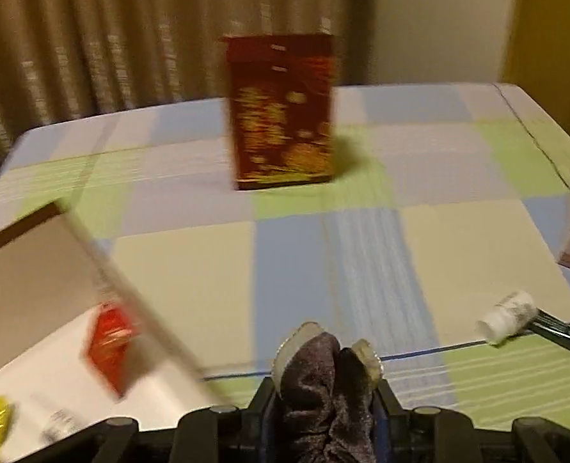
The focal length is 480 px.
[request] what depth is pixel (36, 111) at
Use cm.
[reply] approximately 146.0 centimetres
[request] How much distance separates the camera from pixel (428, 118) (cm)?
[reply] approximately 62.5 centimetres
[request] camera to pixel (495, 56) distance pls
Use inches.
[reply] approximately 28.4 inches
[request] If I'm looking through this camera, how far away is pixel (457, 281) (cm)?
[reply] approximately 40.7 centimetres
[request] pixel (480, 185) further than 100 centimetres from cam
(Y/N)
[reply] N
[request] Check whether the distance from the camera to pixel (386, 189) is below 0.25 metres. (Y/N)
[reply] N
